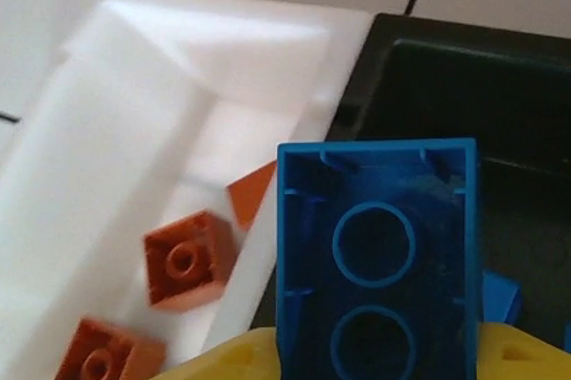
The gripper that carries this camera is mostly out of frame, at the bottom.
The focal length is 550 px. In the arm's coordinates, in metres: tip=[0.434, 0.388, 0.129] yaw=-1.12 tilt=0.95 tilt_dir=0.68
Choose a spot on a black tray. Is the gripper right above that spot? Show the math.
Black tray: pixel (545, 79)
Where the gripper would land: (377, 363)
Offset right in the picture ≈ 0.037 m
Offset up in the picture ≈ 0.072 m
Picture right, in the arm's axes = (cos(yaw), sin(yaw)) = (cos(-1.12), sin(-1.12)) = (0.436, -0.900)
Picture up, in the arm's axes = (-sin(yaw), cos(yaw)) = (0.900, 0.436)
Move = offset right * picture right + offset up * picture up = 0.037 * (0.436, -0.900) + 0.072 * (0.900, 0.436) = (0.081, -0.002) m
Target = tip + move = (0.434, 0.388) + (0.081, -0.002) = (0.515, 0.386) m
Length of the move = sqrt(0.081^2 + (-0.002)^2) = 0.081 m
Lined up (within 0.02 m)? 0.081 >= 0.02, so no
